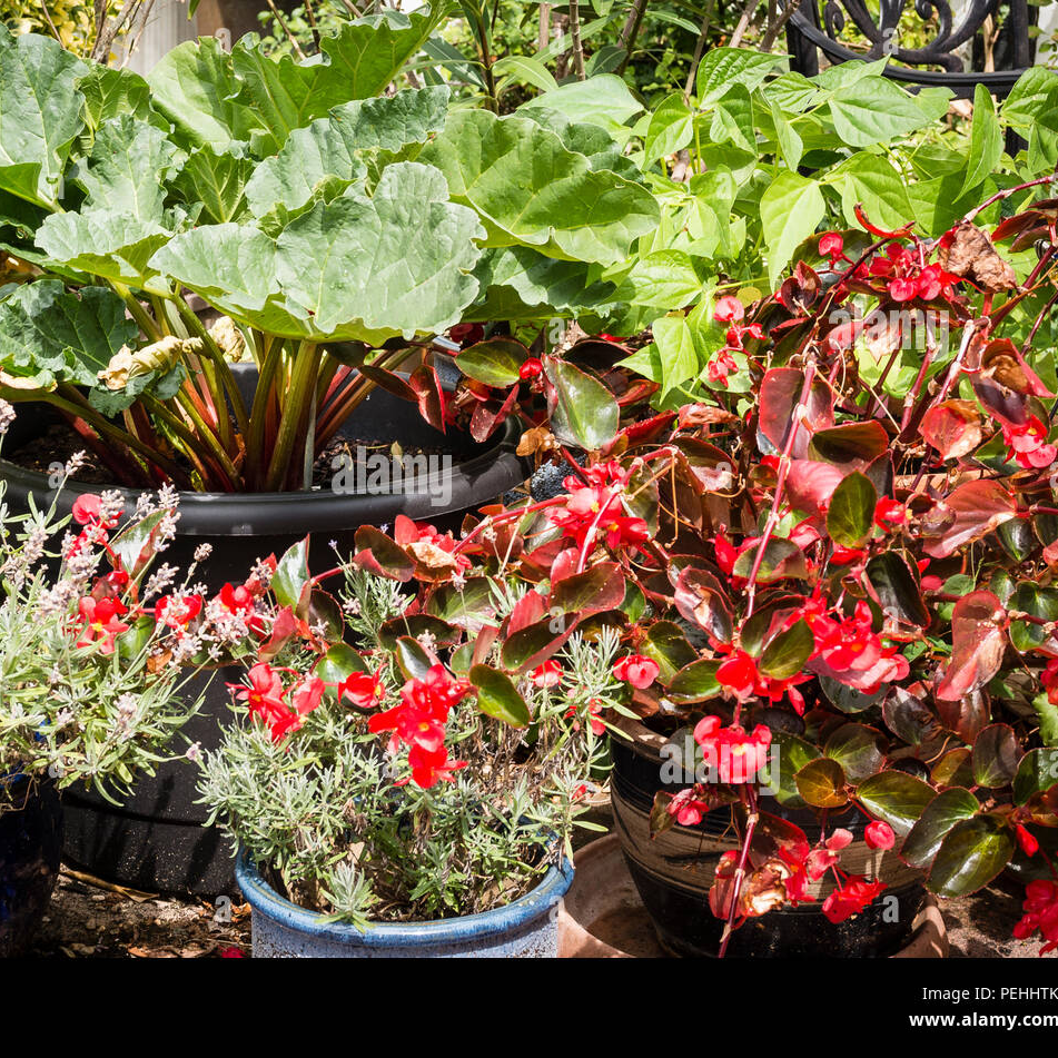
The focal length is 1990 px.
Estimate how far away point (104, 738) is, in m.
1.506
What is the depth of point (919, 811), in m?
1.411
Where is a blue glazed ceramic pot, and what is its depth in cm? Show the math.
Location: (406, 938)
Edges: (253, 927), (556, 927)
Size in pixels = 556 - 253 = 303 px
True size ≈ 21.8 cm
Distance from the camera = focal length * true size / size in pixels = 1990 * 21.8 / 303 = 143.2 cm
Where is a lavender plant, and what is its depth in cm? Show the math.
Location: (416, 779)
Edges: (205, 757), (599, 759)
Size in pixels = sqrt((599 - 205)^2 + (759 - 757)^2) = 394 px
True size ≈ 29.2 cm
Distance from the camera = focal length * true size / size in pixels = 1990 * 29.2 / 394 = 147.5 cm
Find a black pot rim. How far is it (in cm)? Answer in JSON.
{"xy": [272, 507], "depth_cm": 168.9}
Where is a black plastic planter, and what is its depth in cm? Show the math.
Location: (236, 540)
Edges: (71, 860), (387, 396)
Size in pixels = sqrt((387 - 71)^2 + (860 - 396)^2) = 561 px
True size ≈ 50.0 cm
Distance from the camera = focal length * true size / size in pixels = 1990 * 50.0 / 561 = 177.4 cm
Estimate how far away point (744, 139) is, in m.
1.751
